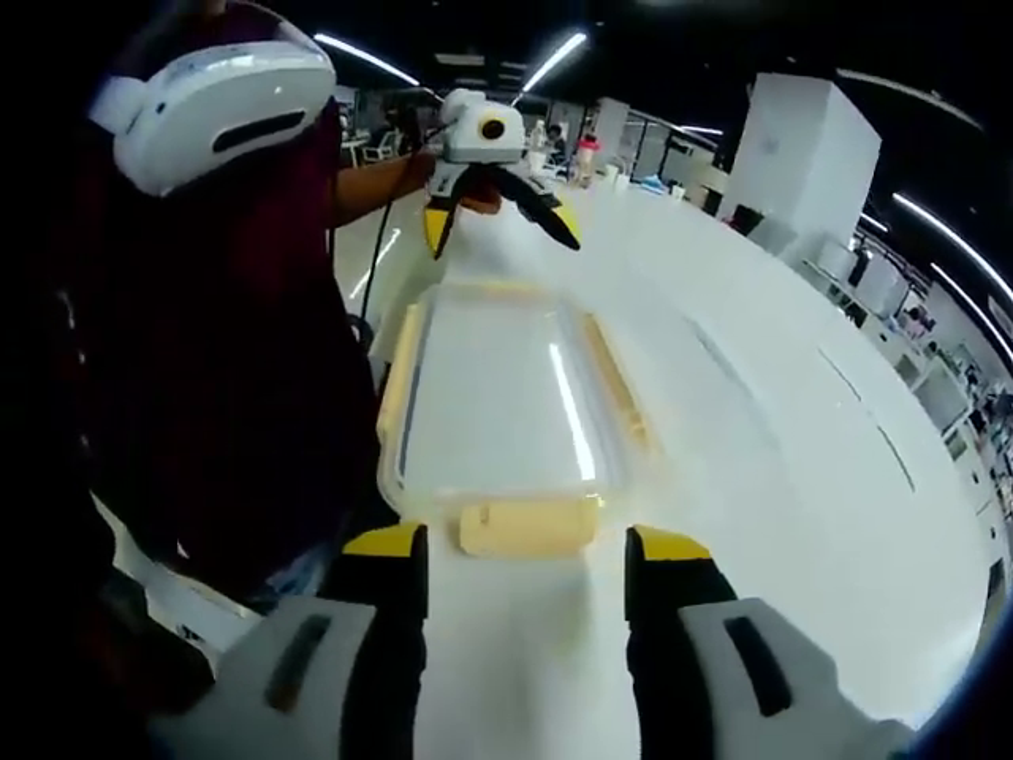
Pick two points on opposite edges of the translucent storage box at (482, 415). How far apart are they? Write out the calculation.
Real size ≈ 15.5 cm
Endpoints: (387, 391), (636, 454)
Apparent size = √((636 − 387)² + (454 − 391)²) = 257 px
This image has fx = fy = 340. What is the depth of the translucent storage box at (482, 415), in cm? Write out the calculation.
Distance from the camera = focal length × real size / apparent size = 340 × 15.5 / 257 = 20.5 cm
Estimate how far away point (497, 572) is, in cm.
12.9
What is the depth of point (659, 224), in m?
0.776
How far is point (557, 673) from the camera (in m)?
0.098
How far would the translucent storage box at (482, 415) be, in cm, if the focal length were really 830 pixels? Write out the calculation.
Distance from the camera = focal length × real size / apparent size = 830 × 15.5 / 257 = 50.1 cm
